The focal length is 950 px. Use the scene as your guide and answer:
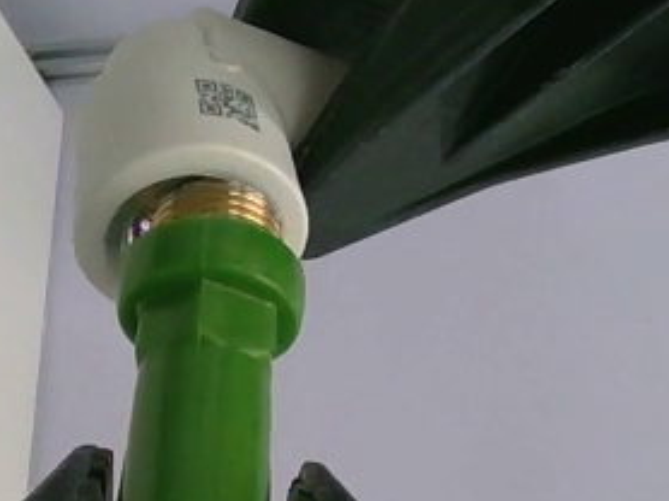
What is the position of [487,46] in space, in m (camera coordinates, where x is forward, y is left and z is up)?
(0.139, -0.021, 0.028)

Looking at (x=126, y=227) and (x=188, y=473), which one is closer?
(x=188, y=473)

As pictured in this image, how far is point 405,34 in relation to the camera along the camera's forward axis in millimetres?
148

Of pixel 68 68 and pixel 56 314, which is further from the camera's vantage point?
pixel 68 68

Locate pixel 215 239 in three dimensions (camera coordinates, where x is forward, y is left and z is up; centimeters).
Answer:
(13.0, 1.7, 0.1)

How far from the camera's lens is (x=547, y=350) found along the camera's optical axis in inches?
28.07

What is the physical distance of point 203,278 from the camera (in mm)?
128

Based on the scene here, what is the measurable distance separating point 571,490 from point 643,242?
197 millimetres

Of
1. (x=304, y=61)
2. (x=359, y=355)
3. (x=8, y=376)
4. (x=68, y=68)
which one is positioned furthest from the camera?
(x=68, y=68)

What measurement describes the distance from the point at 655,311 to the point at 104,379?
42.0cm

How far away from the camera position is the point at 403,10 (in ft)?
0.490

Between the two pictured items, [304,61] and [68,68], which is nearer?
[304,61]

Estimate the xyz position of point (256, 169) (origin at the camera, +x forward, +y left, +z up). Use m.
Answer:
(0.139, 0.012, 0.011)

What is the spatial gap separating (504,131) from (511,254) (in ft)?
1.933

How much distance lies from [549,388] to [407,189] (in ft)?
1.827

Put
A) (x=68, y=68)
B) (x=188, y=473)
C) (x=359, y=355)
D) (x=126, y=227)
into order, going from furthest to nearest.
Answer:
1. (x=68, y=68)
2. (x=359, y=355)
3. (x=126, y=227)
4. (x=188, y=473)

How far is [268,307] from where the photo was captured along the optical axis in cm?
13.2

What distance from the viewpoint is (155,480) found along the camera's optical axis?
0.109 metres

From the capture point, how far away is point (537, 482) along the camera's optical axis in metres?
0.673

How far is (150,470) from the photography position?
0.110 meters

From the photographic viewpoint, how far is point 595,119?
0.584ft

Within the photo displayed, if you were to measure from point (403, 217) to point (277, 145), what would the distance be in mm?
42
